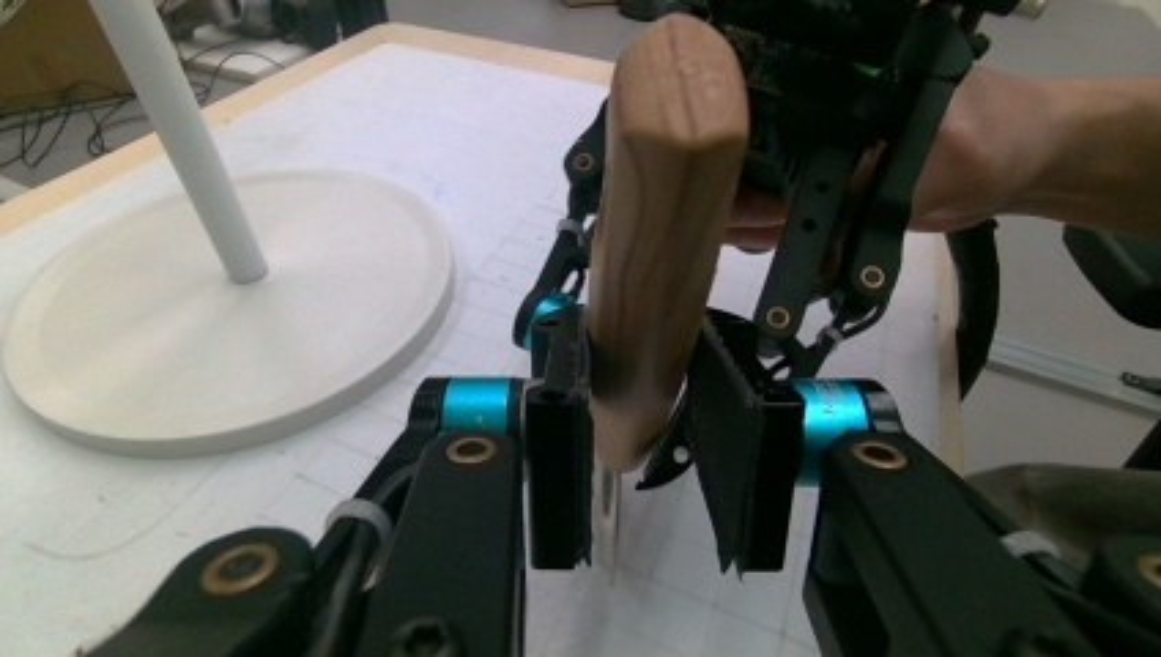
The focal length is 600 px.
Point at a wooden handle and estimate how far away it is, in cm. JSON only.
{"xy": [680, 116], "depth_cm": 6.7}
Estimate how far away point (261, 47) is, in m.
2.054
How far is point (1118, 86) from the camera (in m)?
0.200
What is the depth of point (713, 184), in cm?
7.1
